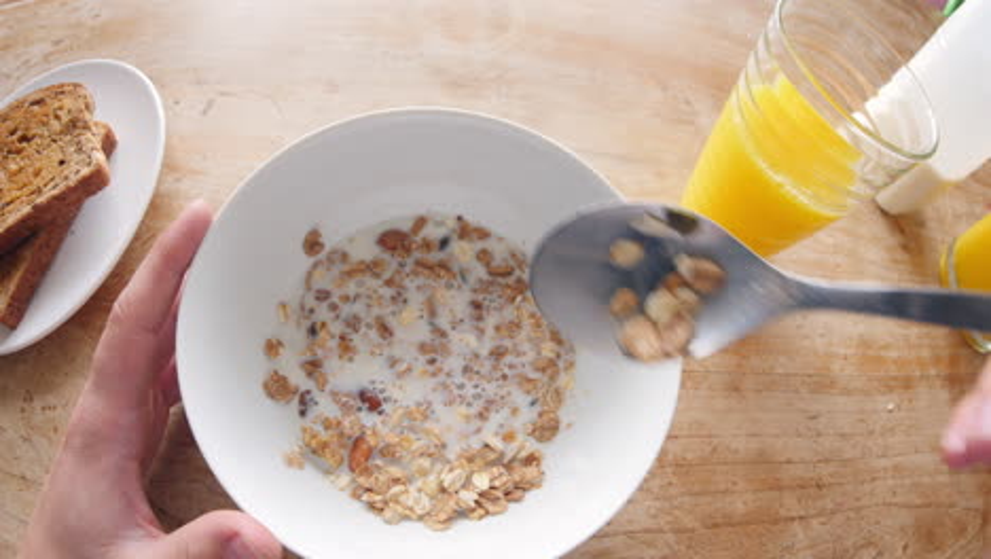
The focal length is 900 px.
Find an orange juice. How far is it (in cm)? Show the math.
Pixel: (773, 168)
Endpoints: (754, 250), (790, 83)
Size in the image = √((790 − 754)² + (250 − 83)²) = 171 px
Real size ≈ 5.6 cm
Distance = focal length × real size ÷ size in the image = 900 × 5.6 ÷ 171 = 29.5 cm
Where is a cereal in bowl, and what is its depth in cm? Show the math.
Pixel: (420, 369)
Endpoints: (316, 229), (500, 513)
Size in the image = √((500 − 316)² + (513 − 229)²) = 338 px
Real size ≈ 11.9 cm
Distance = focal length × real size ÷ size in the image = 900 × 11.9 ÷ 338 = 31.7 cm
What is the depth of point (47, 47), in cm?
36.0
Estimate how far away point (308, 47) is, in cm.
35.5
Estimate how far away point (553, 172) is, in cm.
30.2
